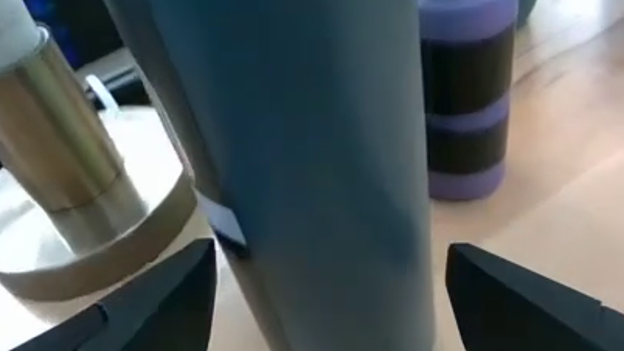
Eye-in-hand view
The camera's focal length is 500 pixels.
Calculate the distance from the small purple bottle at (464,76) to the point at (115,45). A rough figure will do. Tell me briefly. Answer "null" if you can't see it.
Answer: They're about 2550 mm apart.
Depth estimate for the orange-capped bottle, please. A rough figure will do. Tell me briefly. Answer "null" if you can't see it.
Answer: null
